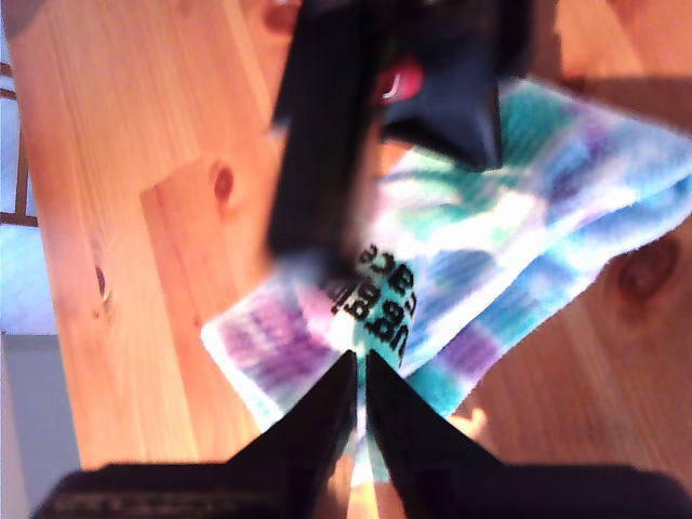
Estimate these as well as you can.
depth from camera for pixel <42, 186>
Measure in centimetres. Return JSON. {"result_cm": 31.1}
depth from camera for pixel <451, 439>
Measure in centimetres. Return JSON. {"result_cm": 8.5}
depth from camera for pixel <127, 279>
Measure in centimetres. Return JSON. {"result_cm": 27.3}
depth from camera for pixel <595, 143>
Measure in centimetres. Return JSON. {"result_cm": 16.1}
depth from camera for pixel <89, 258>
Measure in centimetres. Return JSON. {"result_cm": 28.7}
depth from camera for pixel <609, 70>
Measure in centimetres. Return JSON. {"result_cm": 17.3}
